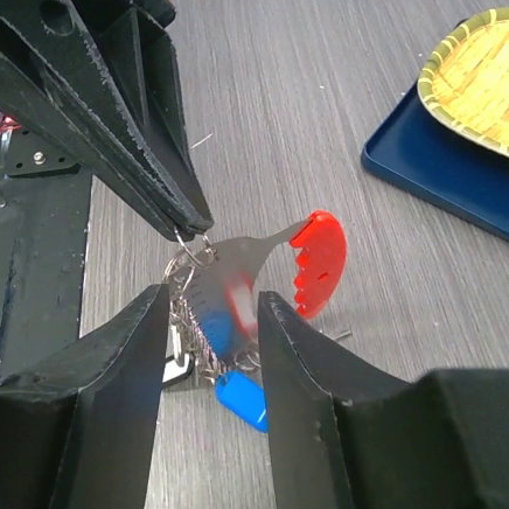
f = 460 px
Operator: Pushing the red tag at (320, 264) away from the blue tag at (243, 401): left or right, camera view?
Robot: Right
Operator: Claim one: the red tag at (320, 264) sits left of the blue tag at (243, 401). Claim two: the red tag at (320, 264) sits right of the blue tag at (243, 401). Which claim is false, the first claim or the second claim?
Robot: The first claim
